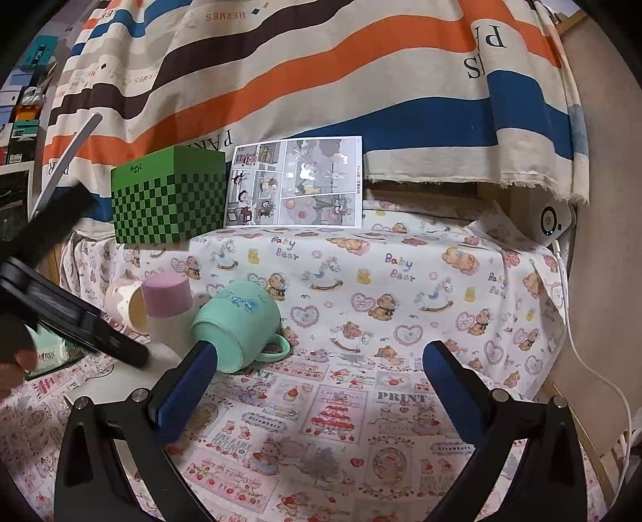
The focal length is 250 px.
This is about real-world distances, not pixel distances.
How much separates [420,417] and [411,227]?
0.257 m

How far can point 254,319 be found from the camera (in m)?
0.260

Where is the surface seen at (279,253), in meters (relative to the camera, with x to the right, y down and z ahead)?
(-0.048, -0.020, 0.285)

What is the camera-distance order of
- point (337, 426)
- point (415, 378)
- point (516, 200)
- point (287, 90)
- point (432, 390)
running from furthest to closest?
point (287, 90) → point (516, 200) → point (415, 378) → point (432, 390) → point (337, 426)

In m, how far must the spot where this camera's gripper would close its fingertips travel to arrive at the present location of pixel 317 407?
0.132

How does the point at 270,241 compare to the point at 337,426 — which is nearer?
the point at 337,426

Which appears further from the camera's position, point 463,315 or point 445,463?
point 463,315

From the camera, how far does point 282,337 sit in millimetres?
313

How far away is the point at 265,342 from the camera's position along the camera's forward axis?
10.86 inches

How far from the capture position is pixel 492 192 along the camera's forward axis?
318 mm

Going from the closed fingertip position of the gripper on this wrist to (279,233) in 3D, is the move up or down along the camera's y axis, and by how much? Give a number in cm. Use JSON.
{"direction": "up", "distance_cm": 8.4}

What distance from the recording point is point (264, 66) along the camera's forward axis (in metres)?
0.318

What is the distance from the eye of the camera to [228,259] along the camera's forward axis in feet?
0.991

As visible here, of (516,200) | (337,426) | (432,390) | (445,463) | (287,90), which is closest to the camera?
(445,463)

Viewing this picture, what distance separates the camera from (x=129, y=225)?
11.89 inches

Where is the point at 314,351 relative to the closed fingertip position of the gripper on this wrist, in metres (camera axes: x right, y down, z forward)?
(-0.010, 0.070, 0.185)

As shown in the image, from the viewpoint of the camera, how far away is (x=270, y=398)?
22.7 cm

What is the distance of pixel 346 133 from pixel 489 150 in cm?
22.9

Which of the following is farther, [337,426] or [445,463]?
[337,426]

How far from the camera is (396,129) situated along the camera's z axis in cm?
28.7

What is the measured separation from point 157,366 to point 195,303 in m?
0.205

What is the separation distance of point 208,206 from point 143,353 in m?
0.268

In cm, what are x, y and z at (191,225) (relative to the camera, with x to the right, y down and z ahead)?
(-18.3, -6.4, 31.2)

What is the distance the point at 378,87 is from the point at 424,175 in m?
0.146

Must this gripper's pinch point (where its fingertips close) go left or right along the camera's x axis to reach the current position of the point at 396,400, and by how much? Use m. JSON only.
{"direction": "right", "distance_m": 0.077}

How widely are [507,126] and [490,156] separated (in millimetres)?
66

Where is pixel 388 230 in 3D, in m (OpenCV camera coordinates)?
(0.097, -0.059, 0.346)
